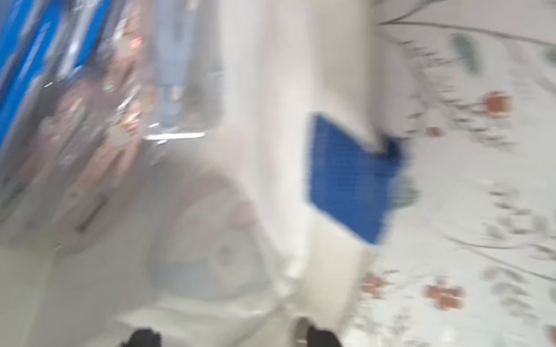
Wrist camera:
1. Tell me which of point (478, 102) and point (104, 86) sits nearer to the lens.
Point (478, 102).
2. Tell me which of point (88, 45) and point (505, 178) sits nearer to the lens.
Point (505, 178).
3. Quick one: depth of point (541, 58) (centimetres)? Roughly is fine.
22 centimeters.
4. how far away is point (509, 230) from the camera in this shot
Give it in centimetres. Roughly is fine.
24 centimeters.
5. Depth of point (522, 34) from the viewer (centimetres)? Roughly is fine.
23 centimeters.
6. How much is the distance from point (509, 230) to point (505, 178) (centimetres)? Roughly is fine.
2 centimeters.
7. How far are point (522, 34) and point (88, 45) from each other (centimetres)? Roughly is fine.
24 centimeters.
